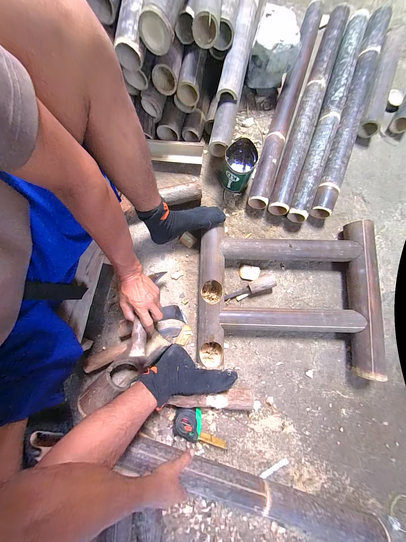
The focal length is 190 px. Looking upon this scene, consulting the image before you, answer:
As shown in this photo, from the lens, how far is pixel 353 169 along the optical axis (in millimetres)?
643

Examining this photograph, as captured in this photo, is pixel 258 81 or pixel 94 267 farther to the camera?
pixel 258 81

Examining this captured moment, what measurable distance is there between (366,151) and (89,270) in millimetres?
965

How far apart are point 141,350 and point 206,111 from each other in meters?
0.743

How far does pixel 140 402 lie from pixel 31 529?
22.1cm

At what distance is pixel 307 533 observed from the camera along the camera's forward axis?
501mm

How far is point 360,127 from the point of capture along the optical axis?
62.0 cm

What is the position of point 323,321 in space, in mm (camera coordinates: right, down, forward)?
(330, 137, 518)

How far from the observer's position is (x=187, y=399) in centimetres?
50.8

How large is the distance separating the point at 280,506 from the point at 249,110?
116.6cm

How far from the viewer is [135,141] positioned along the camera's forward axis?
0.347m

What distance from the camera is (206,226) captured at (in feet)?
1.791

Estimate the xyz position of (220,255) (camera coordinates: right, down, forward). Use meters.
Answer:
(0.051, -0.045, 0.553)

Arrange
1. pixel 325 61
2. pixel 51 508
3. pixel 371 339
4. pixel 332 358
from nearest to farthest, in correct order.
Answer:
pixel 51 508 < pixel 371 339 < pixel 332 358 < pixel 325 61

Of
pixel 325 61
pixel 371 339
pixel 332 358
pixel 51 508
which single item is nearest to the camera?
pixel 51 508

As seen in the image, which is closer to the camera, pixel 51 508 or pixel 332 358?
pixel 51 508

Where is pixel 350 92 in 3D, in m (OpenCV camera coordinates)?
(0.479, -0.577, 0.612)

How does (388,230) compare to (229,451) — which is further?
(388,230)

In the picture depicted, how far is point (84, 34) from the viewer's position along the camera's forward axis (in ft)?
0.703

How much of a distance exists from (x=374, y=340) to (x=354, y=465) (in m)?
0.360

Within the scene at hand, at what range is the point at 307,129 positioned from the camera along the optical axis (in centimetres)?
59.7

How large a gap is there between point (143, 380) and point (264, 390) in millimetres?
350

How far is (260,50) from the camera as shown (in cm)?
57.8
